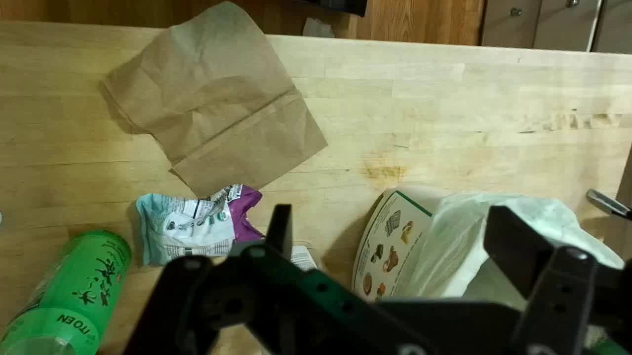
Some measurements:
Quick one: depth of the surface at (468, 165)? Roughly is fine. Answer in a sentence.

The camera sees the surface at (468, 165) at a depth of 54 cm.

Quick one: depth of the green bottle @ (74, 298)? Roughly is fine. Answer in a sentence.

The camera sees the green bottle @ (74, 298) at a depth of 29 cm.

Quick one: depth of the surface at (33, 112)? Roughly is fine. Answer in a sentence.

The camera sees the surface at (33, 112) at a depth of 36 cm.

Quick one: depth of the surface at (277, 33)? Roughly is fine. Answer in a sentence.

The camera sees the surface at (277, 33) at a depth of 126 cm.

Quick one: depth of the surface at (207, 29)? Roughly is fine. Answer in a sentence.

The camera sees the surface at (207, 29) at a depth of 38 cm.

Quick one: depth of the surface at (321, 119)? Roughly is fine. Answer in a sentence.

The camera sees the surface at (321, 119) at a depth of 45 cm.

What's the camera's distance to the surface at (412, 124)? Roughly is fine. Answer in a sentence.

The surface at (412, 124) has a depth from the camera of 49 cm.

